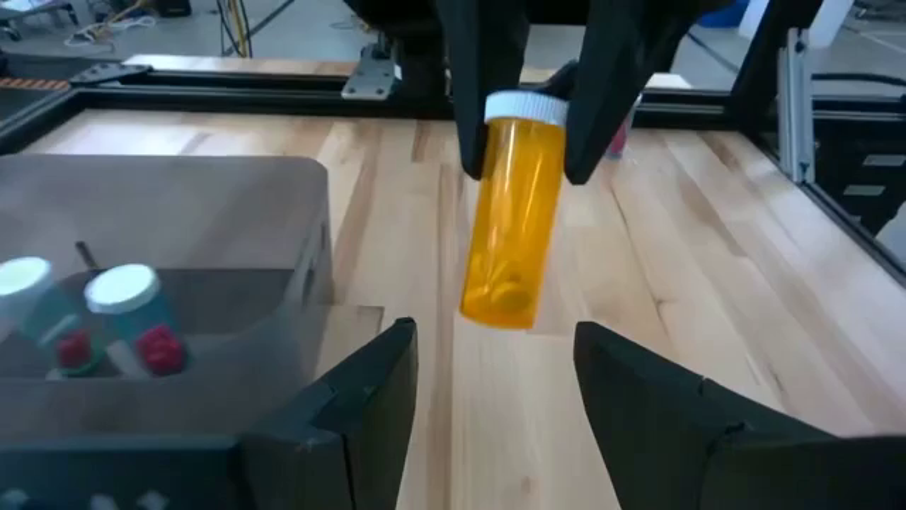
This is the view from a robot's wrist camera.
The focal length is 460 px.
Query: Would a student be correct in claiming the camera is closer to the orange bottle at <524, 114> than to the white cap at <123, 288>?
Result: yes
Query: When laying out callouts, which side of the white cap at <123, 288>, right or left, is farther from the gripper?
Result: left
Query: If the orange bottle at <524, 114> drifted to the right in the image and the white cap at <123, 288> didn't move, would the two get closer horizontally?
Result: no
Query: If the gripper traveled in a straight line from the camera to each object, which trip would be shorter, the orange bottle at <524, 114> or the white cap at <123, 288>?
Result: the orange bottle
